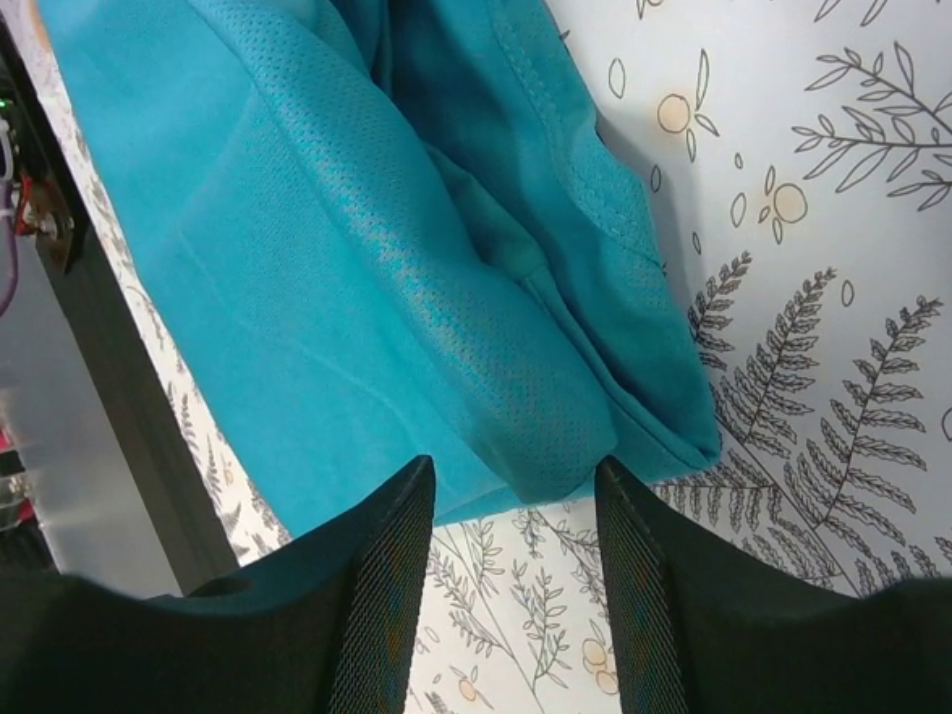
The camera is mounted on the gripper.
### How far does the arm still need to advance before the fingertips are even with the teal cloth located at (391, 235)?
2.4 cm.

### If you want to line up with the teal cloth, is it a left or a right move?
Left.

